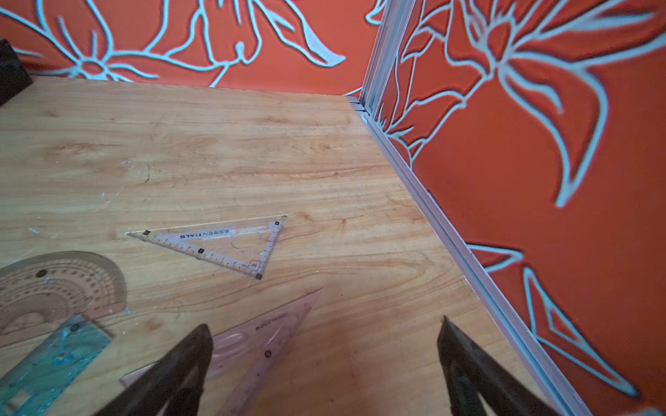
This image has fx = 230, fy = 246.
Sideways distance, fingertips to the pink triangle located at (259, 346) in metres?
0.046m to the left

Measure how far the pink triangle located at (259, 346) sits above or below the gripper's centerline in the wrist view. [metres]
0.064m down

At what distance from the camera does the pink triangle located at (259, 346) appear in metres?
about 0.158m

